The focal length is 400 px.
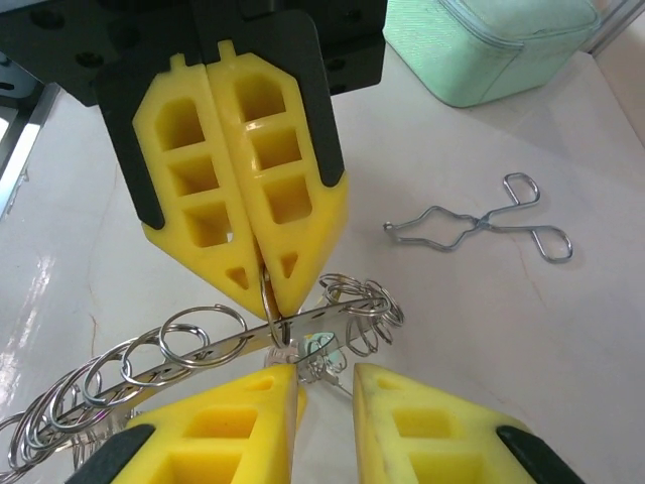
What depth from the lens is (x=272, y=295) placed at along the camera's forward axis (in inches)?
4.00

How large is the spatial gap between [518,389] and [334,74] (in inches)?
11.07

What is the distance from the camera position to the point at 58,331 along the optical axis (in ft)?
0.737

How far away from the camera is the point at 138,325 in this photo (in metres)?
0.240

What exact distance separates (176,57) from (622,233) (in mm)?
515

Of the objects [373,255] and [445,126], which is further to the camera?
[445,126]

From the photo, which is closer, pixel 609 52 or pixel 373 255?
pixel 373 255

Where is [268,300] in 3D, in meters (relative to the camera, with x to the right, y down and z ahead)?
(-0.013, 0.015, 0.100)

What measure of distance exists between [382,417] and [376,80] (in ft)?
0.390

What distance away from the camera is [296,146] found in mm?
97

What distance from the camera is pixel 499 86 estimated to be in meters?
0.452

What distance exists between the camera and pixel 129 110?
0.093 meters

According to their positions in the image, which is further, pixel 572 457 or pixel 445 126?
pixel 445 126

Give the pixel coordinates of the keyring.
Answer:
(191, 355)

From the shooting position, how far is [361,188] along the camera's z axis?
35.1 cm

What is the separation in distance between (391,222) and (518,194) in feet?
0.556

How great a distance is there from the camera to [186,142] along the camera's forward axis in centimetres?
10.2

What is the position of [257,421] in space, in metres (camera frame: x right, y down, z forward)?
(-0.011, 0.030, 0.066)
